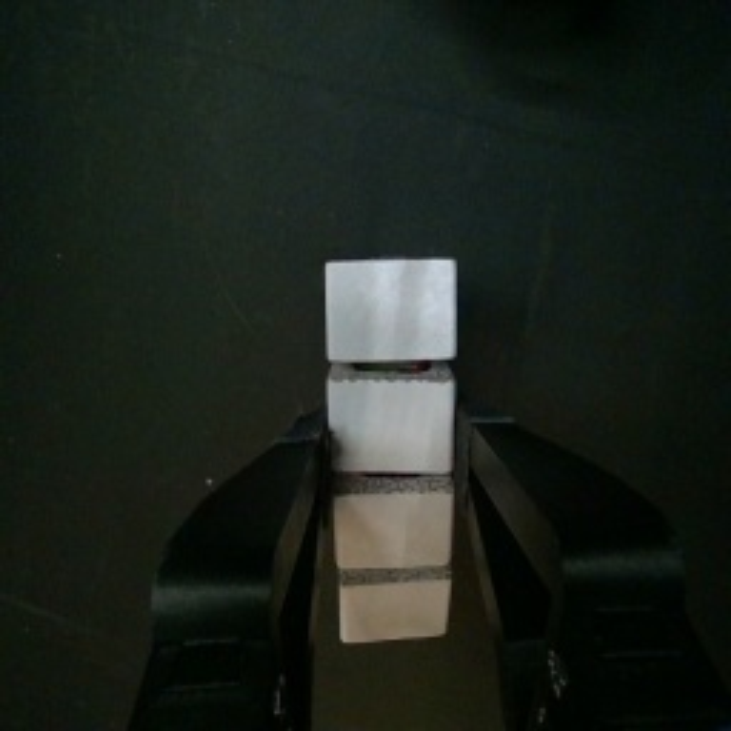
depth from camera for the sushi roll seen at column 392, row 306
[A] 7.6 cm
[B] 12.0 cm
[B] 12.0 cm
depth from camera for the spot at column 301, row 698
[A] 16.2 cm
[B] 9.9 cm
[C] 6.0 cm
[B] 9.9 cm
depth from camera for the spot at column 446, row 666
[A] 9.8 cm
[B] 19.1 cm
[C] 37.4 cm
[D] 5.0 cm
[B] 19.1 cm
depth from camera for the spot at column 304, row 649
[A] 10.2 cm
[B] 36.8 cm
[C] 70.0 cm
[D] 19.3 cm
[A] 10.2 cm
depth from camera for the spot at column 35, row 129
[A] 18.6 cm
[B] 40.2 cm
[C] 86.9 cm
[A] 18.6 cm
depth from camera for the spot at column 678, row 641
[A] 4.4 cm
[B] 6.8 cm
[B] 6.8 cm
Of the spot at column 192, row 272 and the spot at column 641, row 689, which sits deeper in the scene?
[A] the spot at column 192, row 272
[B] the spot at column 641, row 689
[A] the spot at column 192, row 272
